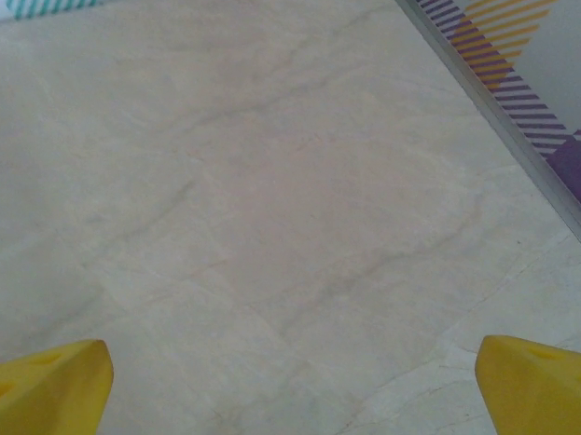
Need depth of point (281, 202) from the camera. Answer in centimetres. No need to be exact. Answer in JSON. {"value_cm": 26}
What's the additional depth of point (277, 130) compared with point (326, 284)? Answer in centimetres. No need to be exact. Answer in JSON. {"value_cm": 6}
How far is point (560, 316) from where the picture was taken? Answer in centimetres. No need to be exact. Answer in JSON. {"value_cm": 23}
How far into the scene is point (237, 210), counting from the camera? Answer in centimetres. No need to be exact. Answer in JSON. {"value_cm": 26}
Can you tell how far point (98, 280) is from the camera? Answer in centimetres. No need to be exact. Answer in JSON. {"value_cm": 24}
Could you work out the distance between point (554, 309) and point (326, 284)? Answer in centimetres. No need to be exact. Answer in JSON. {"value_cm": 14}
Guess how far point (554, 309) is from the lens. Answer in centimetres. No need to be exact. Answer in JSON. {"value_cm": 23}
